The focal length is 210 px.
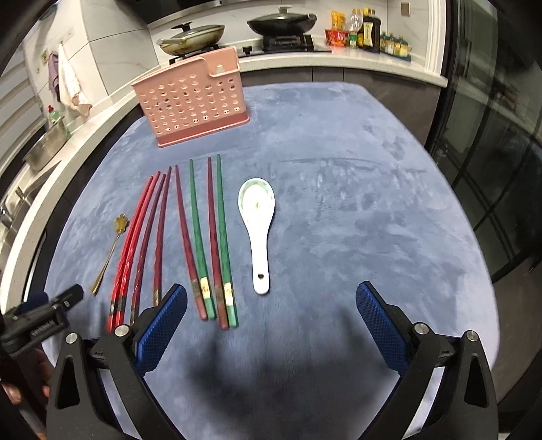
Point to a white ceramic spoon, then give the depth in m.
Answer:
(258, 224), 0.209 m

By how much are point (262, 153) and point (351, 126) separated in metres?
0.169

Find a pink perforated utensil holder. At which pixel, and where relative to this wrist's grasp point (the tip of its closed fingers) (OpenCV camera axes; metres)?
(194,110), offset (-0.134, -0.238, 0.174)

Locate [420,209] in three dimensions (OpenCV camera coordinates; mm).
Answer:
(177, -22, 207)

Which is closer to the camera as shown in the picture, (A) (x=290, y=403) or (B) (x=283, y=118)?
(A) (x=290, y=403)

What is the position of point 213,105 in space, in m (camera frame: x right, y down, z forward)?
(-0.101, -0.209, 0.306)

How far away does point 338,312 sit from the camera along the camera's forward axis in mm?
160

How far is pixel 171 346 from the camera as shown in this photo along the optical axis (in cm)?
15.4

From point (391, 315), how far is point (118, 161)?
1.701ft

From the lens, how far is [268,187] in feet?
0.720

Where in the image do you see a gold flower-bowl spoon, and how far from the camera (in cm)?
(121, 224), 23.8 cm

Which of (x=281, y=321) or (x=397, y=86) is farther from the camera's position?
(x=397, y=86)

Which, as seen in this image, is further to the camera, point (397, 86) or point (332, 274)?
point (397, 86)

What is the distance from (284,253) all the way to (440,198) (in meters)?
0.224

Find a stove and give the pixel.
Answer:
(288, 43)

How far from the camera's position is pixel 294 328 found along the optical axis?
0.516ft

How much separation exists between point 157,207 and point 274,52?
76.1cm

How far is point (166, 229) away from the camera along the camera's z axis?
0.230 m

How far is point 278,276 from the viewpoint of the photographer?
0.609 ft

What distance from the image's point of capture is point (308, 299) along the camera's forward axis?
17.0 centimetres

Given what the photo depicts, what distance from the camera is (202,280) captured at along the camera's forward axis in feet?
0.609
